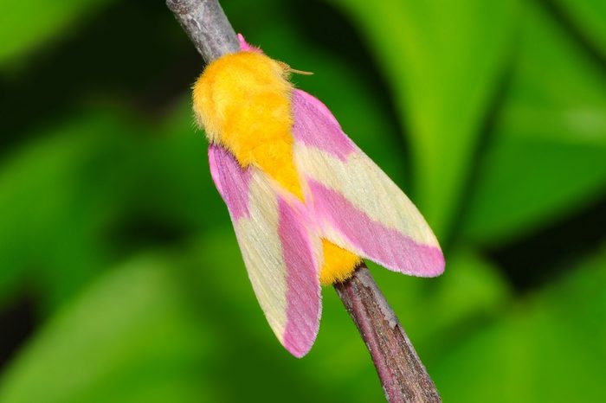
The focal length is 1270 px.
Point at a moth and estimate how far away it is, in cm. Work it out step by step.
Pixel: (299, 193)
Edges: (219, 58), (349, 276)
Size in pixels = √((349 - 219)² + (276 - 58)²) = 254 px
True size ≈ 1.9 cm
Depth = focal length × true size / size in pixels = 1270 × 1.9 / 254 = 9.5 cm
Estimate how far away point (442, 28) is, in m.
0.123
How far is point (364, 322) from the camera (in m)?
0.087
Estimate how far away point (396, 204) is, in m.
0.098
